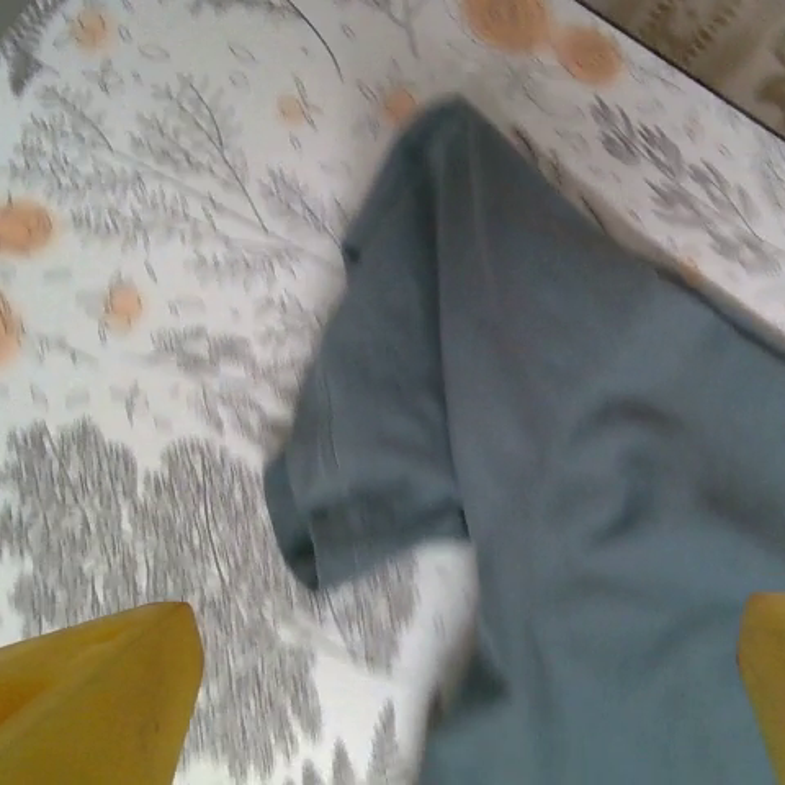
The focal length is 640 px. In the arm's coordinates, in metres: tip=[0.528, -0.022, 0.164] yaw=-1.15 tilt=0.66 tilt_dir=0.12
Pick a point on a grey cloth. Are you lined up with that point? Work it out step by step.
Grey cloth: pixel (522, 393)
Going straight down, the gripper lands at: (379, 556)
Offset right in the image ~ 0.053 m
Offset up in the image ~ 0.060 m
Image right, in the arm's axes = (cos(yaw), sin(yaw)) = (cos(-1.15), sin(-1.15)) = (0.408, -0.913)
Image up, in the arm's axes = (-sin(yaw), cos(yaw)) = (0.913, 0.408)
Move = offset right * image right + offset up * image up = 0.053 * (0.408, -0.913) + 0.060 * (0.913, 0.408) = (0.076, -0.024) m
New position = tip + move = (0.528, -0.022) + (0.076, -0.024) = (0.604, -0.046) m
Distance to move = sqrt(0.076**2 + (-0.024)**2) = 0.080 m
Lined up (within 0.02 m)? 0.080 >= 0.02, so no
